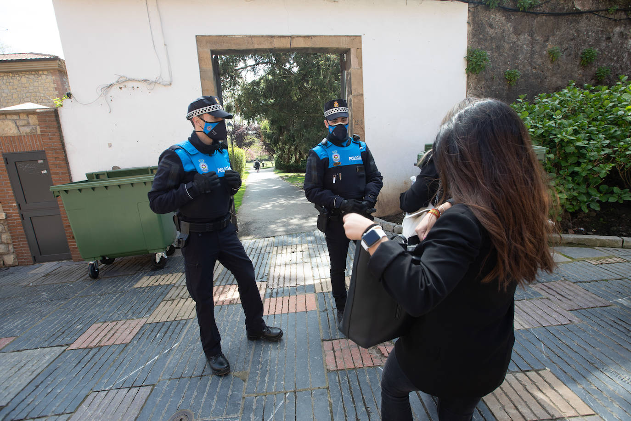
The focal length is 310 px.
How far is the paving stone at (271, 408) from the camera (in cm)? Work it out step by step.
Edge pixels: (243, 408), (295, 405)
True span ≈ 34.9 cm
Span in the image = √((295 − 243)² + (408 − 405)²) = 52 px
Depth = focal length × true span / span in the image = 310 × 34.9 / 52 = 208.1 cm
